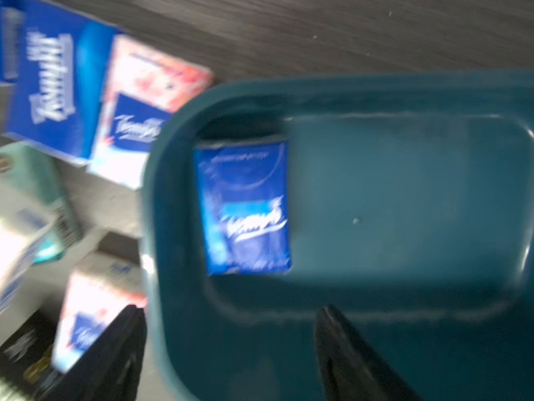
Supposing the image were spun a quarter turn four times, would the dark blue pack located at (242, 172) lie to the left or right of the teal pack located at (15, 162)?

right

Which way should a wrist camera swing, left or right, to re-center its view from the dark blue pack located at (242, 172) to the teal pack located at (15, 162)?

left

